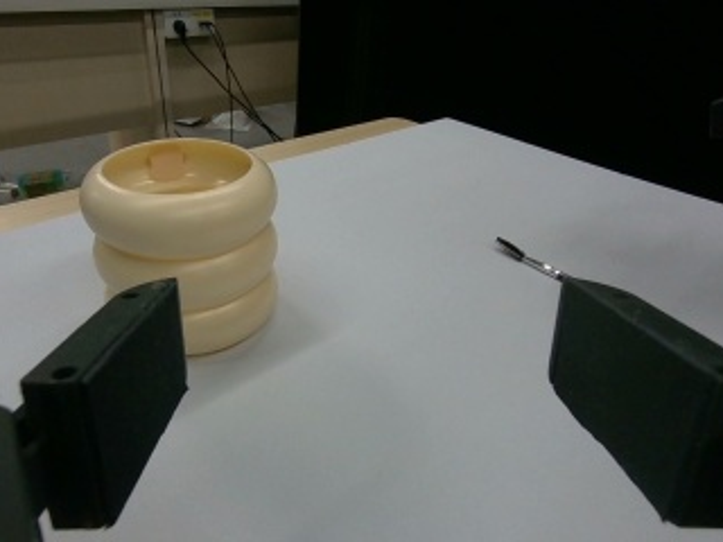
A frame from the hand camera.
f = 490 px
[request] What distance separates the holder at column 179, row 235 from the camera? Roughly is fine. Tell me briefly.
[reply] That's 23 cm.
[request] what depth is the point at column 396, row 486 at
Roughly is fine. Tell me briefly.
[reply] Close to 22 cm.
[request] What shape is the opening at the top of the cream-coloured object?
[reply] Round
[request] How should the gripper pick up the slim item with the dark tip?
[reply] Grasp it gently by its thin clear handle, keeping clear of the dark tip.
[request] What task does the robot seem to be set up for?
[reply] Probably putting the brush in the container
